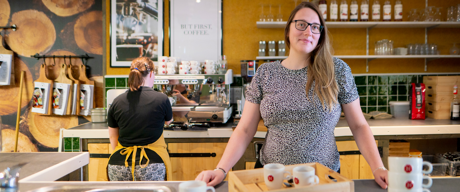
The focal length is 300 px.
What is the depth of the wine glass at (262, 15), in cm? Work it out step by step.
Endpoints: (263, 4), (262, 21)
Physical size ≈ 18.1 cm
Size in pixels = √((263 − 262)² + (21 − 4)²) = 17 px
Distance = focal length × physical size ÷ size in pixels = 300 × 18.1 ÷ 17 = 319.4 cm
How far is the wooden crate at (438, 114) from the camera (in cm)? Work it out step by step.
Endpoints: (425, 113), (450, 114)
Physical size ≈ 24.5 cm
Size in pixels = √((450 − 425)² + (114 − 113)²) = 25 px
Distance = focal length × physical size ÷ size in pixels = 300 × 24.5 ÷ 25 = 294.0 cm
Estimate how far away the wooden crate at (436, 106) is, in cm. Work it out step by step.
Endpoints: (425, 105), (450, 106)
Physical size ≈ 24.4 cm
Size in pixels = √((450 − 425)² + (106 − 105)²) = 25 px
Distance = focal length × physical size ÷ size in pixels = 300 × 24.4 ÷ 25 = 292.8 cm
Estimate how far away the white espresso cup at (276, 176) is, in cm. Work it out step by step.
Endpoints: (264, 177), (291, 177)
Physical size ≈ 8.1 cm
Size in pixels = 291 − 264 = 27 px
Distance = focal length × physical size ÷ size in pixels = 300 × 8.1 ÷ 27 = 90.0 cm
